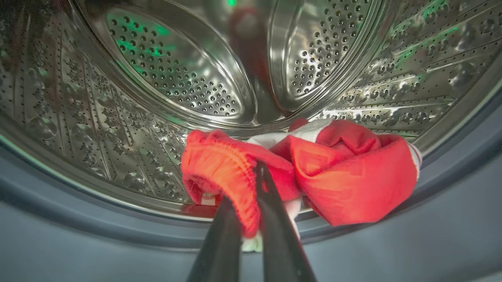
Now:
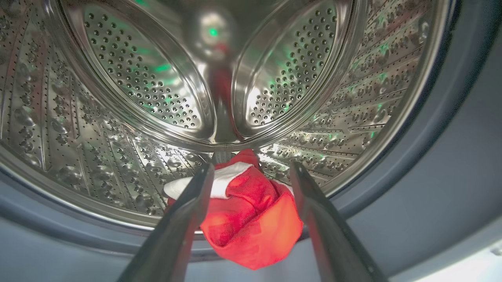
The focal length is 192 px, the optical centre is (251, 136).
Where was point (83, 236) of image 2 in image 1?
[160, 238]
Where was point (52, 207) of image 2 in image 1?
[125, 214]
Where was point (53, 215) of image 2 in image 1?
[128, 222]
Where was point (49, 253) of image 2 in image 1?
[132, 261]
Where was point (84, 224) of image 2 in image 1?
[158, 226]
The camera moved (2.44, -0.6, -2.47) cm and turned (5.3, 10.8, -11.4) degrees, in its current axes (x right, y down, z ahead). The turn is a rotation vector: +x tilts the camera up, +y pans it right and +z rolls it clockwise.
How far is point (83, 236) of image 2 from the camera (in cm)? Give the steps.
Same point in image 1: (160, 238)
Lens distortion: too large to triangulate
Depth ≈ 16.9 cm
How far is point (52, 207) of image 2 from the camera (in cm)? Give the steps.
Same point in image 1: (125, 214)
Lens distortion: too large to triangulate
Depth ≈ 16.3 cm
